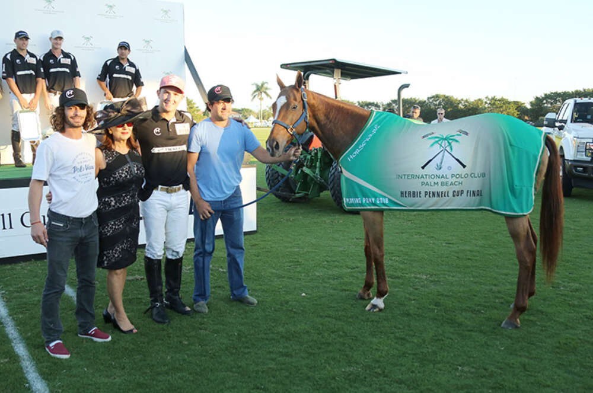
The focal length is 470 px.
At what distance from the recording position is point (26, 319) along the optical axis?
3660 millimetres

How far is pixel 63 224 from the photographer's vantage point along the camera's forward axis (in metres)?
2.95

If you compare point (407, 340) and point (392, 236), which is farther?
point (392, 236)

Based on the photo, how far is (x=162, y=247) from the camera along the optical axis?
366cm

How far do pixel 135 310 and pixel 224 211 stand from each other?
1.11m

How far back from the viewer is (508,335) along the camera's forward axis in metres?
3.40

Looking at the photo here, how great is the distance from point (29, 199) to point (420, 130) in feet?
9.44

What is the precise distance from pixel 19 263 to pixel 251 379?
370 cm

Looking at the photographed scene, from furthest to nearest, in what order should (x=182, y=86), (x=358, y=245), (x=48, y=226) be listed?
(x=358, y=245) → (x=182, y=86) → (x=48, y=226)

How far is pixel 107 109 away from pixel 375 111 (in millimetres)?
2131

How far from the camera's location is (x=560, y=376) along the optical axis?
9.13 feet

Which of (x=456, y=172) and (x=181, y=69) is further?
(x=181, y=69)

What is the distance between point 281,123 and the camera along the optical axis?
366 cm

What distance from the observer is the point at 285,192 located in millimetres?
9211

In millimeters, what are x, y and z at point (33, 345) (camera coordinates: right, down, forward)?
(-1813, 1030, 3219)

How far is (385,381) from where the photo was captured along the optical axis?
2748mm

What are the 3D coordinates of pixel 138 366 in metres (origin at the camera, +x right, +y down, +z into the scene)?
(-1.00, 1.08, 2.96)

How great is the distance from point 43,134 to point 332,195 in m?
4.73

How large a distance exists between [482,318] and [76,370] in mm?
2961

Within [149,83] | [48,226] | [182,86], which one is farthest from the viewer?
[149,83]

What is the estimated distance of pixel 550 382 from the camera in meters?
2.72

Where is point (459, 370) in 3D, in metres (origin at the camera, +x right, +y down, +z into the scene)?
(1.01, 1.08, 2.88)

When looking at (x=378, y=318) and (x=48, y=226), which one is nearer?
(x=48, y=226)
